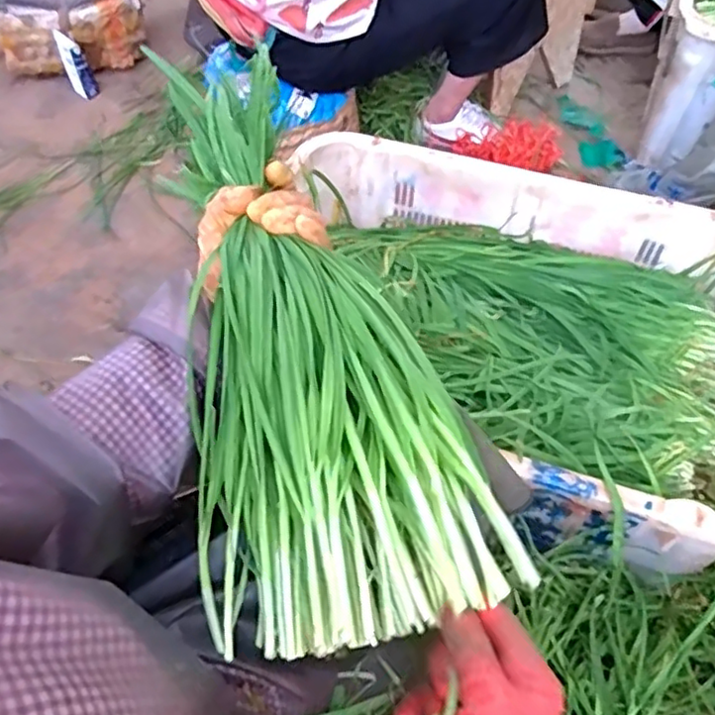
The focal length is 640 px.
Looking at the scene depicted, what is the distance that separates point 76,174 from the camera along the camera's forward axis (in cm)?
142.1

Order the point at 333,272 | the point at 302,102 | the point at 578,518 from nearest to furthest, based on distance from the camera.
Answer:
the point at 333,272 < the point at 578,518 < the point at 302,102

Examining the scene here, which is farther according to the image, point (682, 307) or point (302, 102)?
point (302, 102)

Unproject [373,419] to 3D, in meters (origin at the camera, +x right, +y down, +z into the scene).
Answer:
(0.009, 0.036, 0.368)

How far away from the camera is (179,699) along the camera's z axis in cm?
30.1

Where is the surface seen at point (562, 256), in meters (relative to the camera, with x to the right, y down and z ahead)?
(0.287, -0.140, 0.887)

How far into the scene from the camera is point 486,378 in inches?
28.72

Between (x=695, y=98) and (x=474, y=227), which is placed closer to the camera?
(x=474, y=227)

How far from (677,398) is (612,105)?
1.084 meters

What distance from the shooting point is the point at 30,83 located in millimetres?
1582

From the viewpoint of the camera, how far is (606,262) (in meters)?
0.864

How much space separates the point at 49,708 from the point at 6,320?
1160 mm

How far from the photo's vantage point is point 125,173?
1427 millimetres

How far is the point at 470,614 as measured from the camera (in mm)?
368

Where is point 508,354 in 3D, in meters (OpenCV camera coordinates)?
(0.178, -0.004, 0.747)

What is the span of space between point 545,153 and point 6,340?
116.3 cm

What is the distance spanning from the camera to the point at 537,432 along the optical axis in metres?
0.656

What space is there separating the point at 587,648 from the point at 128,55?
1.606 metres

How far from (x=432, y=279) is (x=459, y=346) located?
0.121 metres

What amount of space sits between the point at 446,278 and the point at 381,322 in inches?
18.05

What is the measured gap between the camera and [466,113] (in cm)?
139.1

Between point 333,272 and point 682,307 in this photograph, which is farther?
point 682,307

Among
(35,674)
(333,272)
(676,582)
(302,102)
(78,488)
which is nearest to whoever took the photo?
(35,674)
